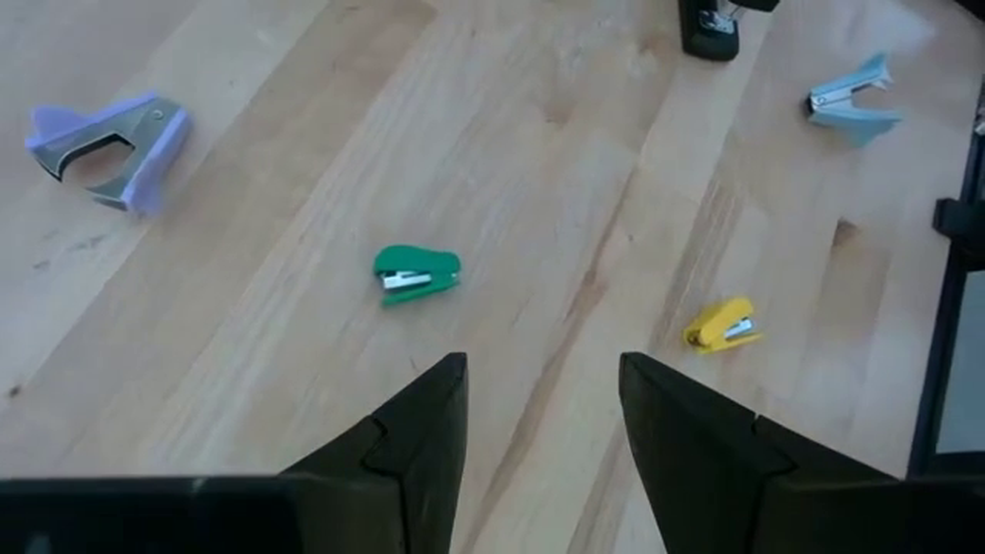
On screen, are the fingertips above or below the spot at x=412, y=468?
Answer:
Above.
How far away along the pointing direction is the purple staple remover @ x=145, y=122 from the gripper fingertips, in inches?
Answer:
4.9 inches.
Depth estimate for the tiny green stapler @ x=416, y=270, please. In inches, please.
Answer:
8.9 inches.
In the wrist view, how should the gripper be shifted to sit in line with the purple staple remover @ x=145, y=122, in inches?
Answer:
6.3 inches left / 1.9 inches up.
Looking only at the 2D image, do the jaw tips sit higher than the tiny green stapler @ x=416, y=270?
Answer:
No.
